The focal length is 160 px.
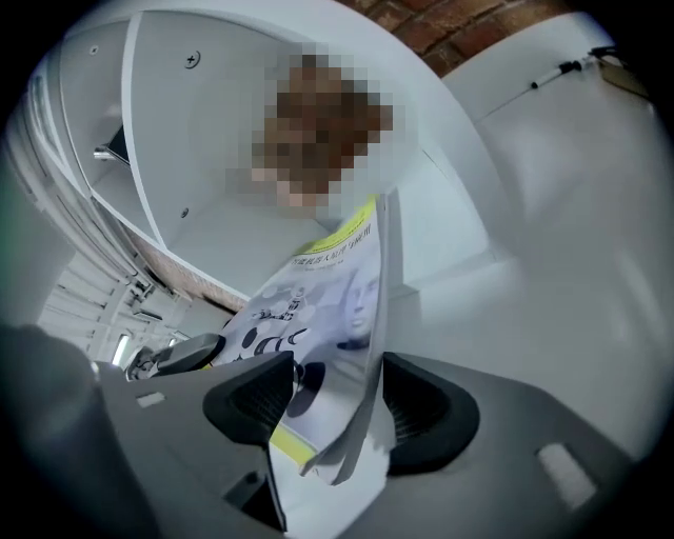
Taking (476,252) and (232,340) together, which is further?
(232,340)

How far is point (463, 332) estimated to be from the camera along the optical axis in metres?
0.073

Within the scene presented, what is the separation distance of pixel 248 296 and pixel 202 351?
107 millimetres

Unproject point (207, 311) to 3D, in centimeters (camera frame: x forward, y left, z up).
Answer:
(166.8, 163.2, -47.2)

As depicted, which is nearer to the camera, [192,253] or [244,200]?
[192,253]

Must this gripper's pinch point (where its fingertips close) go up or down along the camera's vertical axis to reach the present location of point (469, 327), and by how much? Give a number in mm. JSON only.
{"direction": "up", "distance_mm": 23}

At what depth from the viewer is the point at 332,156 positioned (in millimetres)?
301

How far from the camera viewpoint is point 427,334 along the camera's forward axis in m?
0.091

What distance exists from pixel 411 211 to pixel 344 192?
0.179 metres

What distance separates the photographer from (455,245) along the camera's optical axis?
9.8 centimetres

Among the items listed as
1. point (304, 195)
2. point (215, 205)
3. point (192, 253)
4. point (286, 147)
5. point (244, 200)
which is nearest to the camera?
point (192, 253)

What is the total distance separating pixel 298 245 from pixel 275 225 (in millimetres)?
59

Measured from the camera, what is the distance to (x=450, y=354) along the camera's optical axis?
0.239 ft

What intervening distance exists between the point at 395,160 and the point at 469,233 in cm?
19.9

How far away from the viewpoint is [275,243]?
0.897 feet

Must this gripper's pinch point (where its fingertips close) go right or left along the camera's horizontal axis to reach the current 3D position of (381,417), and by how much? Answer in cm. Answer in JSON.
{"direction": "right", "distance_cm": 3.7}

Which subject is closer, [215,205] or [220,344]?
[220,344]

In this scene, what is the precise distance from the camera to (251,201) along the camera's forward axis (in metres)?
0.268

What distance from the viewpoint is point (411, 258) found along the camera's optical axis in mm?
125

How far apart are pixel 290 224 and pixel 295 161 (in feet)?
0.550

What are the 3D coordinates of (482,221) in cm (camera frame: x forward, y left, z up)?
(8.1, -9.7, 3.5)

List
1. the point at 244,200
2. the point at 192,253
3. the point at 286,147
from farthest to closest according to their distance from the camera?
1. the point at 286,147
2. the point at 244,200
3. the point at 192,253

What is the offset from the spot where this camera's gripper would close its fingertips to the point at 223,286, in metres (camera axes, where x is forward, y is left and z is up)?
(0.104, 0.164, 0.033)

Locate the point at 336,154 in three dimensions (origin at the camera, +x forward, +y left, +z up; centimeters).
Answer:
(29.5, 0.1, 25.7)

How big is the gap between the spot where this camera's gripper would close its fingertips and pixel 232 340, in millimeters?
107

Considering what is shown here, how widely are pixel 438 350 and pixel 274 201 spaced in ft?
1.154

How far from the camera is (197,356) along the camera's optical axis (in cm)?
11.6
